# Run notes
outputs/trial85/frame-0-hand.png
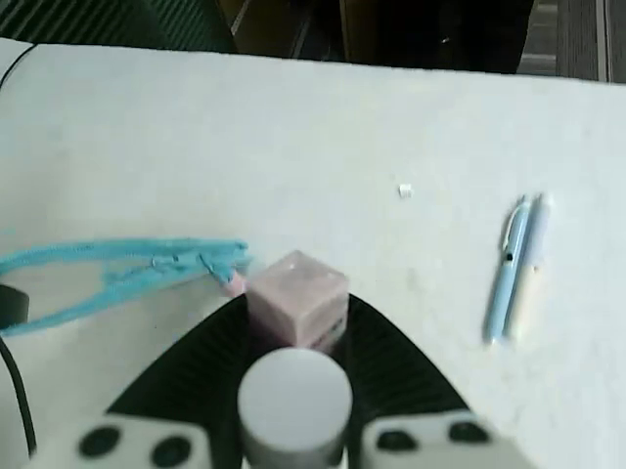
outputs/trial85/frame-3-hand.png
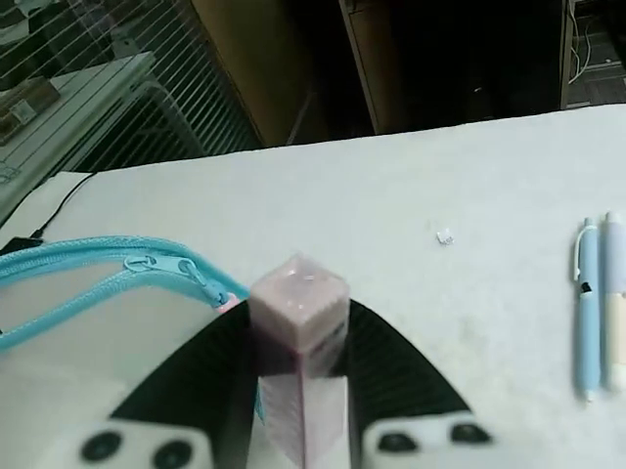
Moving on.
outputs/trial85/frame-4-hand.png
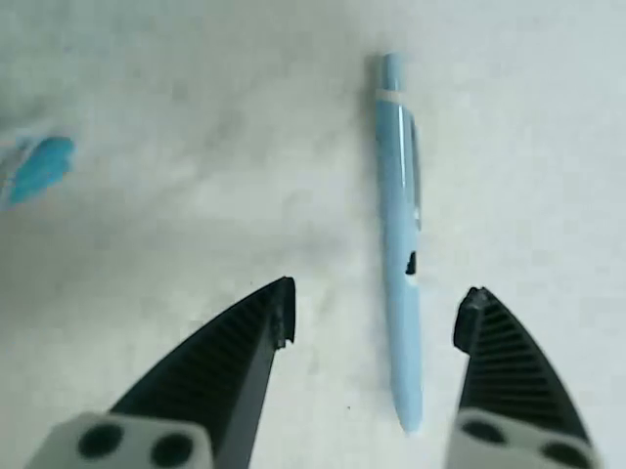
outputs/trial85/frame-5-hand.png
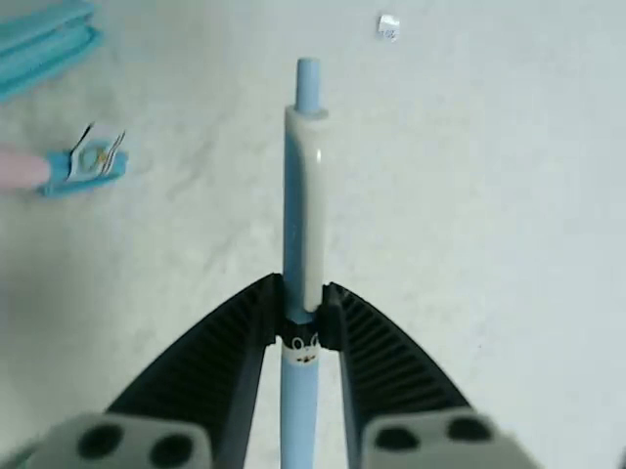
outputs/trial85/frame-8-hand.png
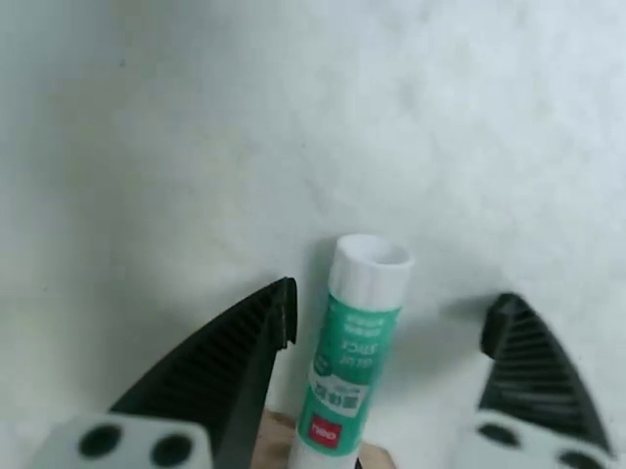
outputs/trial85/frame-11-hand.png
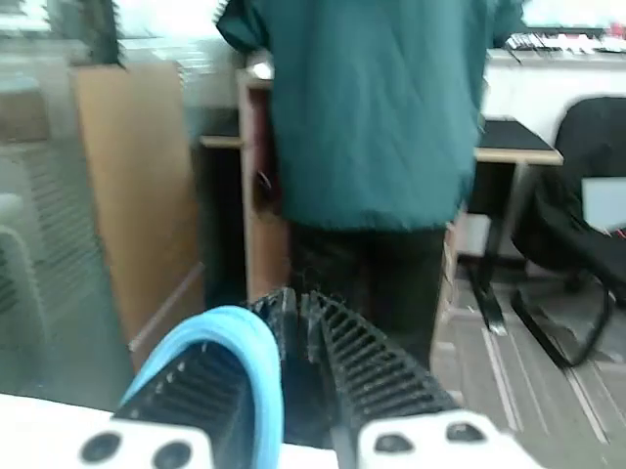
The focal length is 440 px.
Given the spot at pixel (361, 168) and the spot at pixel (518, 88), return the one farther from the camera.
The spot at pixel (518, 88).
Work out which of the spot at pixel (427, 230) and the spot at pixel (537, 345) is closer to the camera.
The spot at pixel (427, 230).
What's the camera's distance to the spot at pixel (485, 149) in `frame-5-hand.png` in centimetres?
27.8cm.
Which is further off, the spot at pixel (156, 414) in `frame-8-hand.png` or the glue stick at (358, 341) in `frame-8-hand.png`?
The glue stick at (358, 341) in `frame-8-hand.png`.
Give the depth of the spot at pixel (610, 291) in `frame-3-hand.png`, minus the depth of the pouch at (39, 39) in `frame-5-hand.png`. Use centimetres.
6.3cm.
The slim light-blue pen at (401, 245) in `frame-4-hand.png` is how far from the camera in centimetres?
15.7cm.
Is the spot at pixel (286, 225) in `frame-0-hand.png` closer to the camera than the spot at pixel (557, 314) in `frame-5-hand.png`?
No.
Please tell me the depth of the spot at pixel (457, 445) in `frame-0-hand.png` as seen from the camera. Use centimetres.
7.4cm.
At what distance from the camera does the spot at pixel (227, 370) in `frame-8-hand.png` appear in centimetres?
9.7cm.
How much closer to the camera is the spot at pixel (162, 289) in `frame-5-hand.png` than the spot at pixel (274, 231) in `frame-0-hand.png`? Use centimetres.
16.2cm.
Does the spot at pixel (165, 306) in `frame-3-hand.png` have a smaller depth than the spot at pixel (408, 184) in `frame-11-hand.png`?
Yes.
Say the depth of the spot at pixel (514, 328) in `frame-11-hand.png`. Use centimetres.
187.0cm.
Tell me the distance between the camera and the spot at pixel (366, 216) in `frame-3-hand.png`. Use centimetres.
42.6cm.
